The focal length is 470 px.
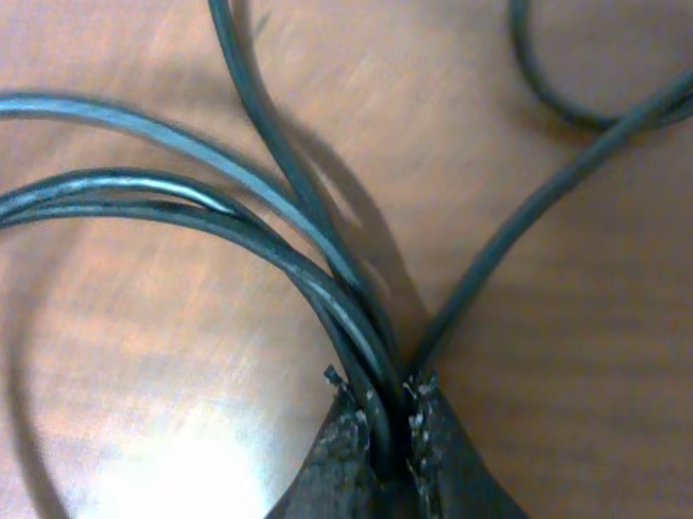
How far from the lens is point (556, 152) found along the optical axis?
11.1 cm

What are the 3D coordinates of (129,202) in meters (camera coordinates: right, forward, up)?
(-0.050, 0.112, 0.013)

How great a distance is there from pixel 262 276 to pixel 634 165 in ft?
0.306

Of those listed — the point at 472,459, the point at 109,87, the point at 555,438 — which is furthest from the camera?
the point at 109,87

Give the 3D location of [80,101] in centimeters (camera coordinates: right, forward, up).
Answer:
(-6.7, 12.1, 4.0)

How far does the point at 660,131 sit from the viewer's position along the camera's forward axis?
4.31 inches

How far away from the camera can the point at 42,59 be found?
4.98 inches

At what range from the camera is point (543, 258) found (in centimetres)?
10.6

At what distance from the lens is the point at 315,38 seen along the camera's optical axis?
12.1 cm

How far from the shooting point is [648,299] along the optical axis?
10.3 cm

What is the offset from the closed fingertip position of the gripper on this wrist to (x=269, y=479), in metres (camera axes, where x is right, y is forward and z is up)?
(-0.022, 0.008, -0.013)

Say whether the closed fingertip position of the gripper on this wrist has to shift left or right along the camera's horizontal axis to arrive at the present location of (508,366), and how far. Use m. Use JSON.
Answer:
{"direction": "right", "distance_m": 0.031}

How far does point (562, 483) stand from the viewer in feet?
0.319

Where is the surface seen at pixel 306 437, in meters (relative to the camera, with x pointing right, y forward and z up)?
(-0.009, 0.104, -0.039)

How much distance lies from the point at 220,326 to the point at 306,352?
0.021m

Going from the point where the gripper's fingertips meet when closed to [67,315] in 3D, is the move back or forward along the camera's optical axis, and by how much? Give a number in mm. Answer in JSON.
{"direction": "forward", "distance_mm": 19}

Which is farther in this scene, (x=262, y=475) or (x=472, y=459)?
(x=262, y=475)

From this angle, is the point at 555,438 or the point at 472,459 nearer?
the point at 472,459

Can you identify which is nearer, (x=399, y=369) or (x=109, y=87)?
(x=399, y=369)

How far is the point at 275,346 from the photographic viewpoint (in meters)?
0.108

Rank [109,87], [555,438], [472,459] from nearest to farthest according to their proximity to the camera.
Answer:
[472,459] < [555,438] < [109,87]

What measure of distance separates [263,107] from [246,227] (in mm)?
32

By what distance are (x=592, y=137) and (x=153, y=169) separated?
0.354 feet

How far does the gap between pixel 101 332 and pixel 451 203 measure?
0.285 ft

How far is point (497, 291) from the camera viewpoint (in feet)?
0.348

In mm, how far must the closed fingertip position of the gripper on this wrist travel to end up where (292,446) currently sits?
21

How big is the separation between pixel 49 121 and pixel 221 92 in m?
0.044
